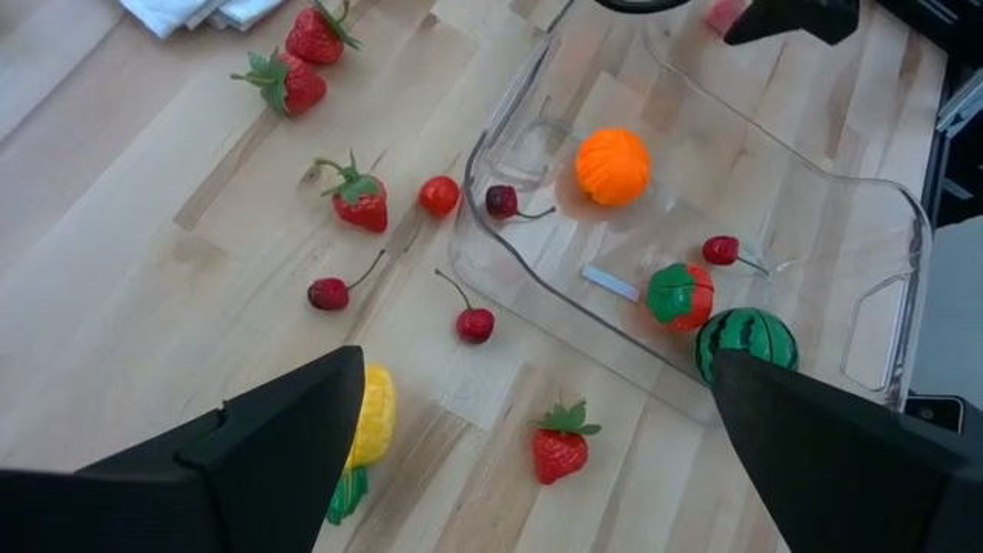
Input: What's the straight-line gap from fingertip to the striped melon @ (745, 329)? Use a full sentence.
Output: The separation between the fingertips and the striped melon @ (745, 329) measures 24.7 cm.
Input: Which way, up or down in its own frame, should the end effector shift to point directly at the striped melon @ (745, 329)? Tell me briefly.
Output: Shift down.
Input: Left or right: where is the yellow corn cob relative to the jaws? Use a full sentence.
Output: Relative to the end effector, the yellow corn cob falls on the left.
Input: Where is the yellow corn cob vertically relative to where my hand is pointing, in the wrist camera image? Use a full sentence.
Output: In the gripper frame, the vertical correction needed to align with the yellow corn cob is 9.4 cm down.
